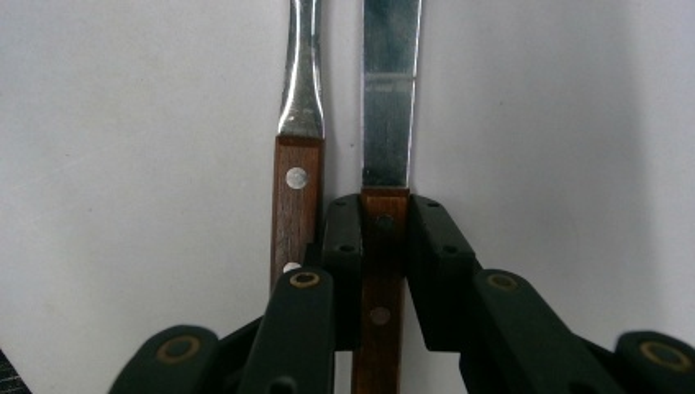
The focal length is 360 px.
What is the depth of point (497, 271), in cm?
6.9
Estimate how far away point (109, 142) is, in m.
0.10
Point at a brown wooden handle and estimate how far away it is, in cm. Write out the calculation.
Position in the image: (297, 178)
Opposite edges: (294, 261), (300, 138)
Size in pixels = √((300 − 294)² + (261 − 138)²) = 123 px
Real size ≈ 3.3 cm
Distance from the camera = focal length × real size / size in pixels = 360 × 3.3 / 123 = 9.7 cm
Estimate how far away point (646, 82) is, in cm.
9.7
